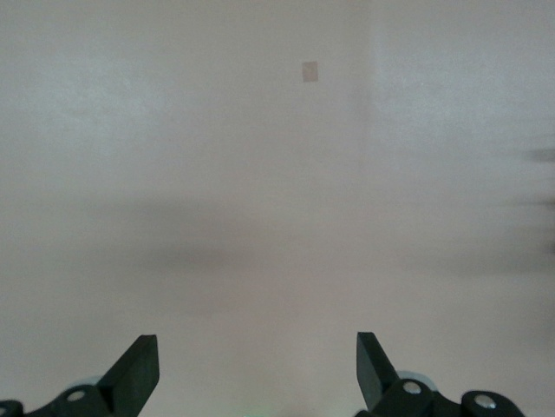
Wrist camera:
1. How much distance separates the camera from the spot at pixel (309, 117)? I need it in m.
The depth of the spot at pixel (309, 117) is 0.538 metres.
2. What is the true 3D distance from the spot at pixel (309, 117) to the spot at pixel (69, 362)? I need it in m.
The distance separating the spot at pixel (309, 117) and the spot at pixel (69, 362) is roughly 0.646 metres.
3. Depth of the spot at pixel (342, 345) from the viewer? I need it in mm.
The distance from the camera to the spot at pixel (342, 345) is 612 millimetres.
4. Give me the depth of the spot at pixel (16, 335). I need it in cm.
The distance between the lens and the spot at pixel (16, 335) is 64.3 centimetres.
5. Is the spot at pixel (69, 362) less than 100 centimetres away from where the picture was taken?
yes
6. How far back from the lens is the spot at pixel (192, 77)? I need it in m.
Measured from the camera, the spot at pixel (192, 77) is 0.534 metres away.
